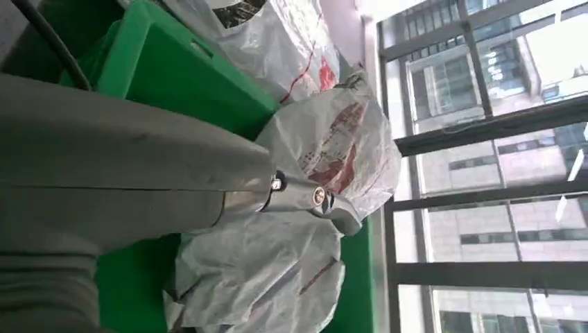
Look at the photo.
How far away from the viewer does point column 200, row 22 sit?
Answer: Approximately 296 mm.
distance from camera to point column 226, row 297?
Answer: Approximately 187 mm.
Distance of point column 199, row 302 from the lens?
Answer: Approximately 185 mm.
